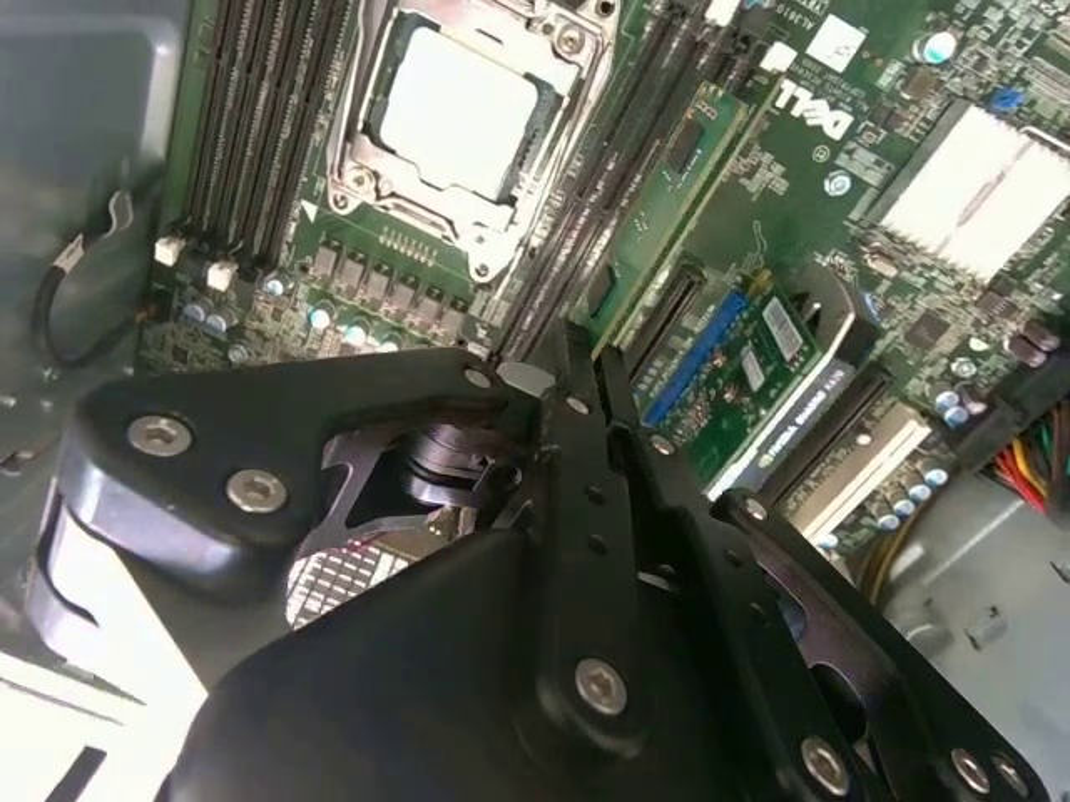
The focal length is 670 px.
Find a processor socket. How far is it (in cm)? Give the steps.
Location: (473, 92)
Endpoints: (347, 94), (571, 148)
Apparent span = sqrt((571 - 347)^2 + (148 - 94)^2) = 230 px
Actual span ≈ 7.5 cm
Distance = focal length * actual span / apparent span = 670 * 7.5 / 230 = 21.8 cm
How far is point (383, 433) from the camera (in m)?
0.101
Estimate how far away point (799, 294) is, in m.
0.202
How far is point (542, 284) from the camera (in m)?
0.244
